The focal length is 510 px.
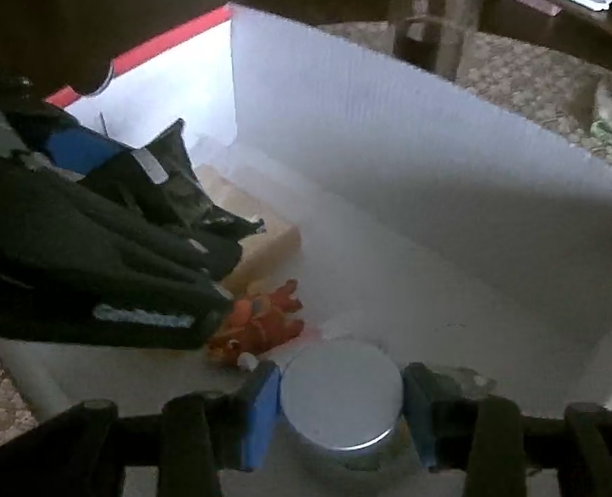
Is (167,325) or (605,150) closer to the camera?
(167,325)

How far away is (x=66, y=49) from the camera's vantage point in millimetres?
1567

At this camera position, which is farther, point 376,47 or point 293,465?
point 376,47

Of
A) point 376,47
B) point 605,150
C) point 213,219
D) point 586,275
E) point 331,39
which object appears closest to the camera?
point 213,219

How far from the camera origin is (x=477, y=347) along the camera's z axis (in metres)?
0.255

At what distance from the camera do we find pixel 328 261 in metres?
0.293

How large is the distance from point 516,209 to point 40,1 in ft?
7.926

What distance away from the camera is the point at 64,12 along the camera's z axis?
1804mm

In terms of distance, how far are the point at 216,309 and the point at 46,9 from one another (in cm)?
229.5

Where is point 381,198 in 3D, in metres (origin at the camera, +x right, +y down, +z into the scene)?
(0.045, -0.030, 0.301)

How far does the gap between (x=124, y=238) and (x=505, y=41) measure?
0.500 meters

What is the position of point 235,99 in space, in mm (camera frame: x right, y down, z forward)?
(-49, -102, 338)

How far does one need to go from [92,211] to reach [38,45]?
6.302 ft

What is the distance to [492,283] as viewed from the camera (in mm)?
277

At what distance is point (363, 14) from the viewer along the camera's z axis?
5.344 feet

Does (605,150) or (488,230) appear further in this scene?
(605,150)

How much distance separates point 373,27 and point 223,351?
1.289 feet

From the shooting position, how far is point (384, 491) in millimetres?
207

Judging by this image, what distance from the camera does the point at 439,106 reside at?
0.236 m

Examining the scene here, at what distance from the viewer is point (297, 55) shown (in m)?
0.278

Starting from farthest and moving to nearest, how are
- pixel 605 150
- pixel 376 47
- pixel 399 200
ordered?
pixel 376 47
pixel 605 150
pixel 399 200

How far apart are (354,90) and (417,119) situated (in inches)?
1.60

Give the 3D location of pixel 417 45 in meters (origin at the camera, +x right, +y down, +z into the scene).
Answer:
(0.078, -0.147, 0.344)
